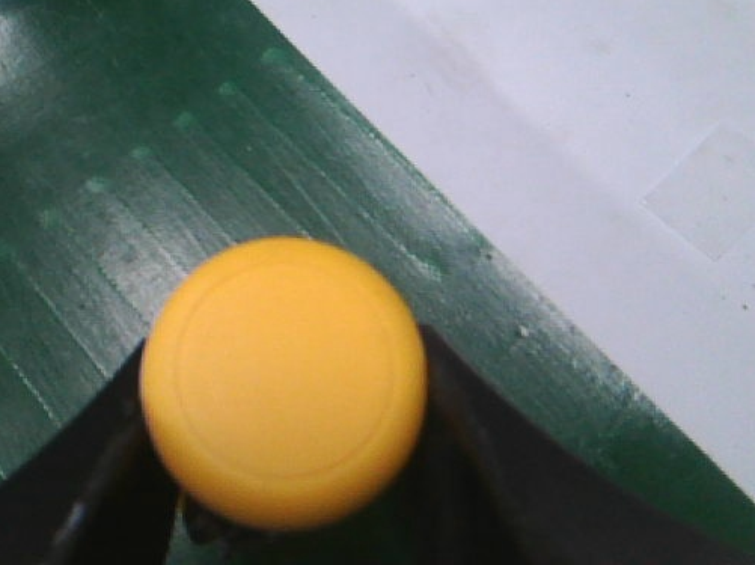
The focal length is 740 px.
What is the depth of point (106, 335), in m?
0.176
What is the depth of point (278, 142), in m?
0.195
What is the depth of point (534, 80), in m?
0.282
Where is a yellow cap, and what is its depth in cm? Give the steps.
Location: (282, 368)
Endpoints: (283, 238), (283, 529)
Size in the image = 529 - 238 = 291 px
Real size: about 3.7 cm
Depth = focal length * real size / size in the image = 740 * 3.7 / 291 = 9.4 cm
